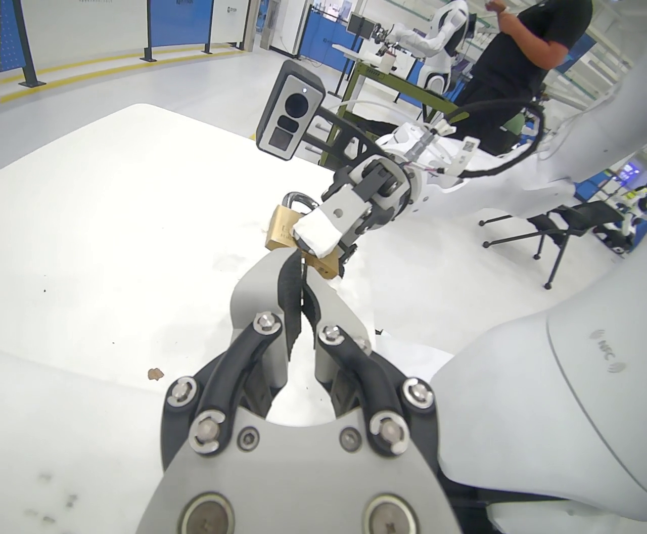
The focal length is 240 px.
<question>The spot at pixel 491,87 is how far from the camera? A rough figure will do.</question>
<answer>130 centimetres</answer>
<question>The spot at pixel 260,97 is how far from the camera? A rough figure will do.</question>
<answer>287 centimetres</answer>
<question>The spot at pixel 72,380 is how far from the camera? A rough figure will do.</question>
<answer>20 centimetres</answer>
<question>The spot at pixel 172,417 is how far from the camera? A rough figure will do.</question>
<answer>7 centimetres</answer>
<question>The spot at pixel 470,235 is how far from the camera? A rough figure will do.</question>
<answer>227 centimetres</answer>
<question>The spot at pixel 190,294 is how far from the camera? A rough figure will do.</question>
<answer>29 centimetres</answer>
